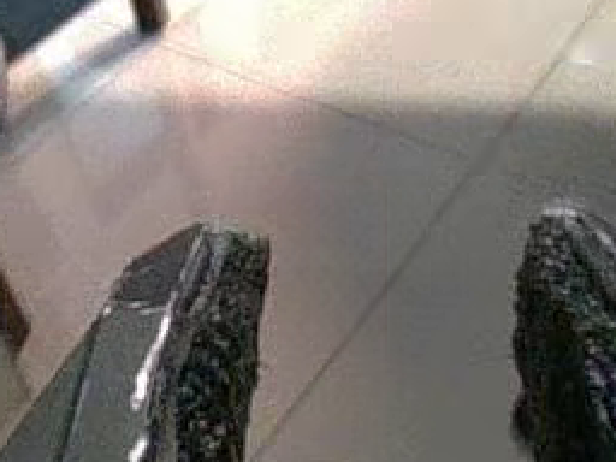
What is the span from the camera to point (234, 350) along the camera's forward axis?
9.6 centimetres

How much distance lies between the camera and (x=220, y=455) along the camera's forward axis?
0.286 feet

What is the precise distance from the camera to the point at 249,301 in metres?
0.10

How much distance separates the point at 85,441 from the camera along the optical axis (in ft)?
0.24

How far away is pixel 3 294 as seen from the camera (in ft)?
3.29

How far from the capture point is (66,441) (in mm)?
75

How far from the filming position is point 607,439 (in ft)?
0.25

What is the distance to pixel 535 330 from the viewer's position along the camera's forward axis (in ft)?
0.33

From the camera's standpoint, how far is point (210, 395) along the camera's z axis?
87 mm
